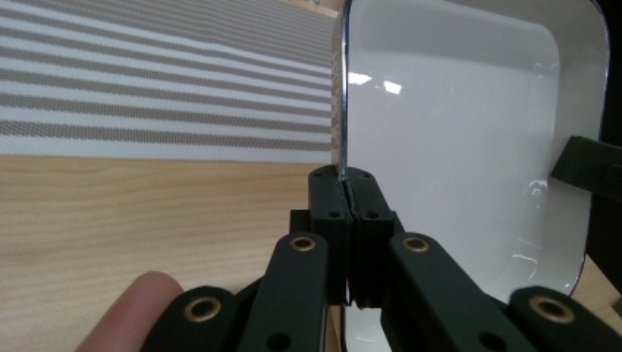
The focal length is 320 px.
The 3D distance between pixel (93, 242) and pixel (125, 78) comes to 13.6 centimeters.
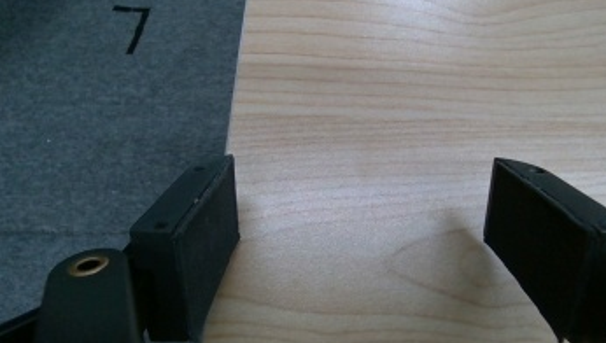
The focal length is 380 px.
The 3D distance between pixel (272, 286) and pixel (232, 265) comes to 1.3 centimeters.
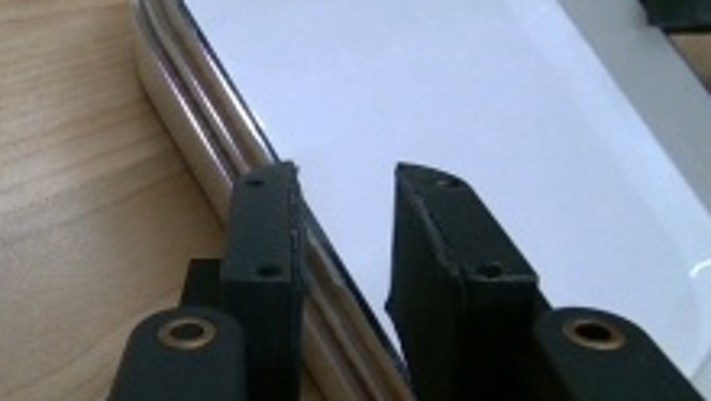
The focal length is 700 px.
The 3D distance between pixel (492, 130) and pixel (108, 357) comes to 11.8 centimeters.
